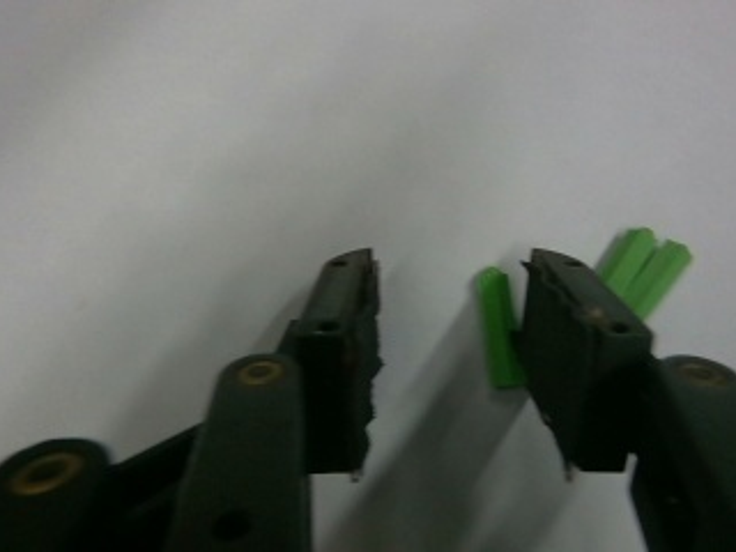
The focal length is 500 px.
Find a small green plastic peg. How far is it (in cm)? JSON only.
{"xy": [500, 325], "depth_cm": 10.9}
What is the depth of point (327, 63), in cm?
12.6
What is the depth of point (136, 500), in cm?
6.1
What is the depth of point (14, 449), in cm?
10.6
